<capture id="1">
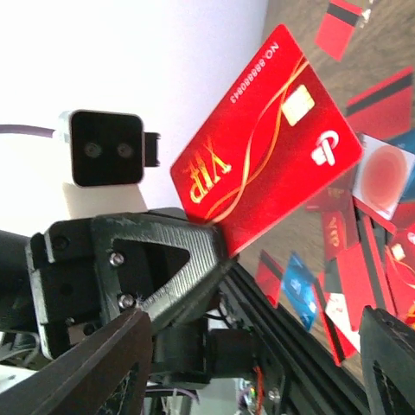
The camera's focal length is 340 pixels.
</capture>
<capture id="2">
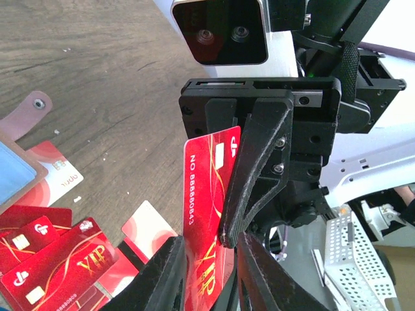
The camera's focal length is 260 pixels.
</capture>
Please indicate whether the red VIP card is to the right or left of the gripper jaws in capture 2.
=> left
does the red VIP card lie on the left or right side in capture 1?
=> right
